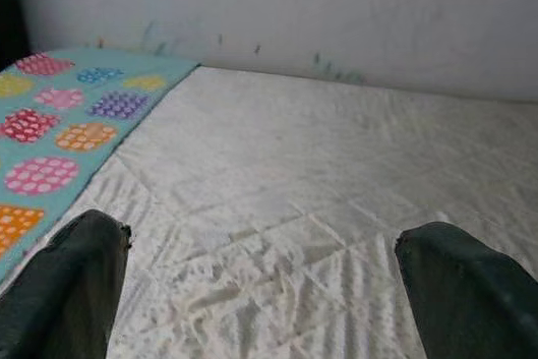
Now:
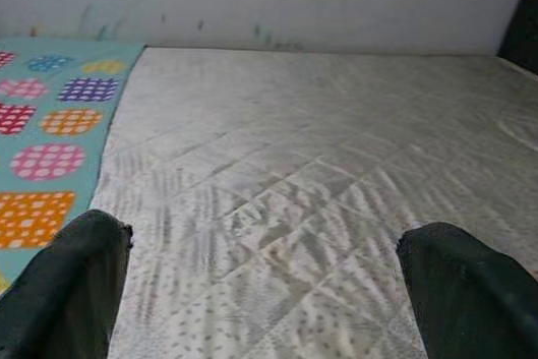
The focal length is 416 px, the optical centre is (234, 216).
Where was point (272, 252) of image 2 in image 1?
[198, 319]
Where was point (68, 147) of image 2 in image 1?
[67, 163]
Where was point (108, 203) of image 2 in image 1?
hidden
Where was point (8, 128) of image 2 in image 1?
[26, 137]
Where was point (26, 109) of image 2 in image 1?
[52, 119]
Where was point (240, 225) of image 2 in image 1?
[184, 279]
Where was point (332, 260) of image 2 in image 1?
[260, 345]
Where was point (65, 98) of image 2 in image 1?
[94, 112]
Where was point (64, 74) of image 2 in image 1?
[105, 87]
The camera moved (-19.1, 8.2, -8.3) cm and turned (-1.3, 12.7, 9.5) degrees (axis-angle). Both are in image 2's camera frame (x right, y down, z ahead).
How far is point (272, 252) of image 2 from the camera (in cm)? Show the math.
Match in image 1: (198, 319)
Lens distortion: small
Corrected for the turn = (198, 319) rotated by (1.3, -12.7, -9.5) degrees = (120, 325)
Shift in x = 120 − 272 = -152 px
Pixels from centre = 120 − 234 = -114 px
Depth = (focal length × move right − pixels from centre × move ahead) ÷ shift = (416 × (-19.1) − (-114) × (-8.3)) ÷ (-152) = (-7945.6 − 946.2) ÷ (-152) = -8891.8 ÷ (-152) = 58.5 cm
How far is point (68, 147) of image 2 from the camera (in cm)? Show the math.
Match in image 1: (67, 163)
Lens distortion: small
Corrected for the turn = (67, 163) rotated by (1.3, -12.7, -9.5) degrees = (-62, 186)
Shift in x = -62 − 68 = -130 px
Pixels from centre = -62 − 234 = -296 px
Depth = (focal length × move right − pixels from centre × move ahead) ÷ shift = (416 × (-19.1) − (-296) × (-8.3)) ÷ (-130) = (-7945.6 − 2456.8) ÷ (-130) = -10402.4 ÷ (-130) = 80.0 cm
